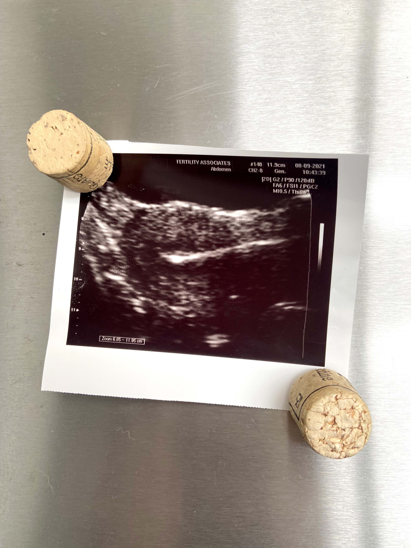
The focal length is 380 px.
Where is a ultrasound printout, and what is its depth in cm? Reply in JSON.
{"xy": [206, 275], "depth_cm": 14.8}
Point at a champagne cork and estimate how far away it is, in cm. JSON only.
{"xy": [330, 414], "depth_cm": 11.6}
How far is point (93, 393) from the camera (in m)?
0.148
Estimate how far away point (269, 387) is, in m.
0.144
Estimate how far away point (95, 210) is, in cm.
15.1
